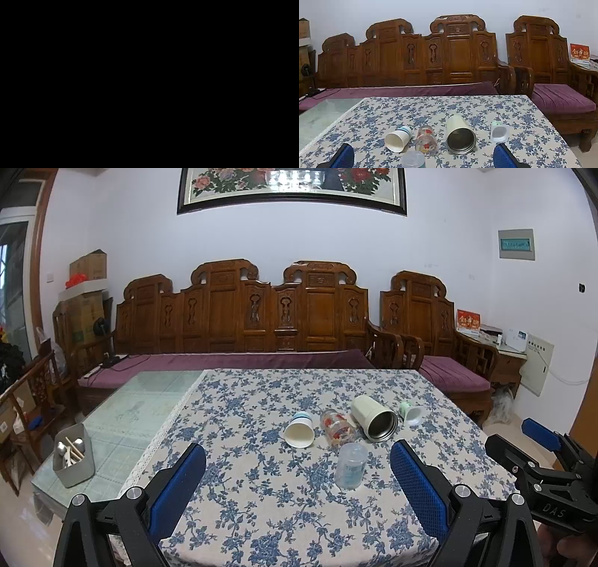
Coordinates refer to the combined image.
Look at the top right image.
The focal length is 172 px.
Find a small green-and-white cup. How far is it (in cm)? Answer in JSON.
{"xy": [499, 131], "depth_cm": 51.6}
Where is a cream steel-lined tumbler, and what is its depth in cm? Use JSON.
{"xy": [460, 136], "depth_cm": 51.8}
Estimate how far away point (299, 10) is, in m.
1.857
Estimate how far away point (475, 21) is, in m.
1.440
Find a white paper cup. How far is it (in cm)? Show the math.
Position in the image: (398, 138)
Edge pixels: (386, 147), (412, 133)
Size in the image = √((412 − 386)² + (147 − 133)²) = 30 px
Actual size ≈ 9.9 cm
Distance from the camera = focal length × actual size / size in the image = 172 × 9.9 / 30 = 56.8 cm
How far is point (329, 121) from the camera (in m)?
0.795
